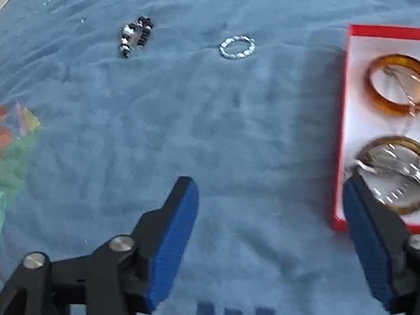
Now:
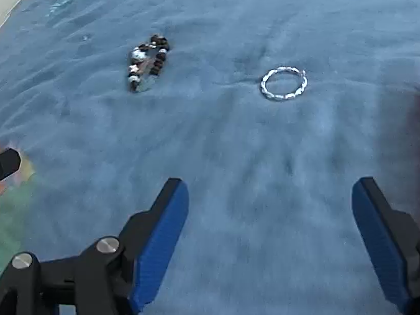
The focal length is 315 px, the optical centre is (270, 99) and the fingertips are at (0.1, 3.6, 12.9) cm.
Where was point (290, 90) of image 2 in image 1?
[240, 51]
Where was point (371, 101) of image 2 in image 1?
[299, 57]
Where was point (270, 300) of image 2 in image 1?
[219, 190]
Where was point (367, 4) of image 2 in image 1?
out of view
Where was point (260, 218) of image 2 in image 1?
[214, 135]
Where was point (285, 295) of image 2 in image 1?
[230, 186]
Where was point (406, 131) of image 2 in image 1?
[324, 77]
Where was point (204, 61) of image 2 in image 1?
[179, 34]
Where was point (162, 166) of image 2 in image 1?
[145, 107]
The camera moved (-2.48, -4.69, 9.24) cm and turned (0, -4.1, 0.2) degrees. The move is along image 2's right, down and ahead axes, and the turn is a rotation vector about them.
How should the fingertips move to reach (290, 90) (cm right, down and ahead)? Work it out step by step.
Match in image 1: (240, 51)
Lens distortion: small
Corrected for the turn = (240, 51) rotated by (0, 4.1, -0.2) degrees = (262, 51)
Disparity in y = 51 - 90 = -39 px
Pixels from centre = 51 - 99 = -48 px
Depth = (focal length * move down - pixels from centre * move ahead) / disparity = (315 * (-4.69) - (-48) * 9.24) / (-39) = (-1477.35 - (-443.52)) / (-39) = -1033.83 / (-39) = 26.5 cm
Right of the camera = (x - centre x) * depth / focal length = (290 - 270) * 26.5 / 315 = 1.7 cm
Down from the camera = (y - centre y) * depth / focal length = (90 - 99) * 26.5 / 315 = -0.8 cm
From the fingertips = (right, down, depth) - fingertips = (1.7, -0.8, 26.5) - (0.1, 3.6, 12.9) = (1.6, -4.4, 13.6) cm
Between the fingers? no
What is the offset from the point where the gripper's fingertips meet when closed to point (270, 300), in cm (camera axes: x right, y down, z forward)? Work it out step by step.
Match in image 1: (219, 190)
Lens distortion: too large to triangulate
Depth by eye: about 16.8 cm
Right of the camera: about 0.0 cm
Down from the camera: about 12.7 cm
From the fingertips = (right, down, depth) - fingertips = (0.0, 12.7, 16.8) - (0.1, 3.6, 12.9) = (-0.1, 9.1, 3.9) cm
Between the fingers? no
